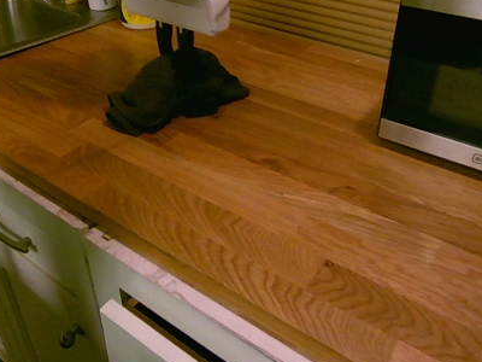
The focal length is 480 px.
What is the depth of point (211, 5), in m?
0.68
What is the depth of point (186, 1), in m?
0.72
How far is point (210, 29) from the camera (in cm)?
70.7
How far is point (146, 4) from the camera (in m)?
0.77
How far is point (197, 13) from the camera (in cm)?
71.2
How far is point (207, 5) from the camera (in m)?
0.69
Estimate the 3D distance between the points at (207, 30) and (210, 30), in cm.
0.5
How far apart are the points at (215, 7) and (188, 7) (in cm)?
5.2
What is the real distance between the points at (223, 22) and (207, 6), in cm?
3.5
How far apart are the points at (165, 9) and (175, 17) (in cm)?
2.2
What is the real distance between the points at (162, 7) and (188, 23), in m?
0.06
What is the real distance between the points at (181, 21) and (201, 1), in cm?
5.5
